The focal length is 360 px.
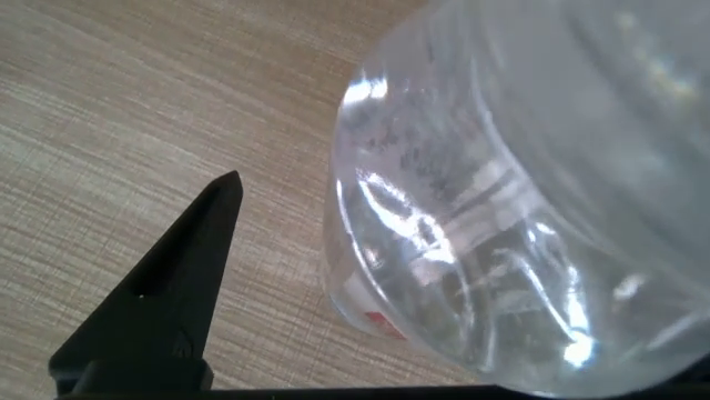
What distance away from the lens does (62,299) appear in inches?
6.71

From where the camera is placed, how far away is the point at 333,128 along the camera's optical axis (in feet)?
0.728

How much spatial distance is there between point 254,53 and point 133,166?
99 millimetres

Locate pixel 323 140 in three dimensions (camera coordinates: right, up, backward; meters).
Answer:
(-0.019, 0.035, -0.218)

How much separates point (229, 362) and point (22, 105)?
0.180 metres

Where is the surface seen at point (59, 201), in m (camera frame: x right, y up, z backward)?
(-0.151, -0.002, -0.183)

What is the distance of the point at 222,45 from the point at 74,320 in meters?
0.172

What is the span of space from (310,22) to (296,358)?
8.12 inches

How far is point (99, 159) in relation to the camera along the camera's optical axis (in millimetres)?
193

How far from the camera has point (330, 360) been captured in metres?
0.177

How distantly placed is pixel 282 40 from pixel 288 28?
1.1 cm

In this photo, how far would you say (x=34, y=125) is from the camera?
0.195m

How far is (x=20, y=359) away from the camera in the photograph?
16.0 centimetres

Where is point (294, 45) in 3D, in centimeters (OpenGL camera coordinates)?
(-3.9, 10.0, -23.5)

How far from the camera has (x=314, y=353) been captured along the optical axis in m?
0.178

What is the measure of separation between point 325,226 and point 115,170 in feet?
0.381

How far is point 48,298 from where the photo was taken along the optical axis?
17.0 cm

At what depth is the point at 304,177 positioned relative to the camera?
0.679 feet
